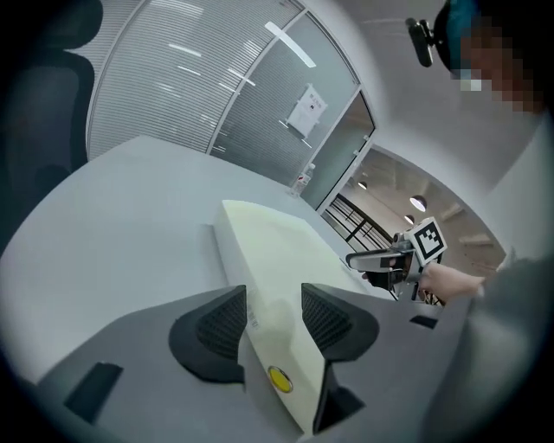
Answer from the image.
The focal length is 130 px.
Is point (x=363, y=168) further away from the camera than point (x=278, y=189)? Yes or no? Answer: yes
how far apart point (x=340, y=149) and point (x=363, y=168)
Answer in m. A rough figure will do. Answer: 2.4 metres
what is distance of point (x=240, y=131) to the camera
Answer in m. A rough figure will do. Answer: 1.0 metres
Along the viewing direction, how far away is point (x=340, y=149)? Answer in m. A rough figure will do. Answer: 1.8 metres
Looking at this photo, is point (x=336, y=180) or point (x=251, y=272) farther from where the picture was taken? Answer: point (x=336, y=180)
From the camera, how far is point (x=363, y=204)? Answer in m. A rough figure will do. Answer: 4.2 metres
what is distance between point (x=278, y=189) and point (x=251, y=272)
Answer in m. A rough figure will do. Answer: 0.7 metres
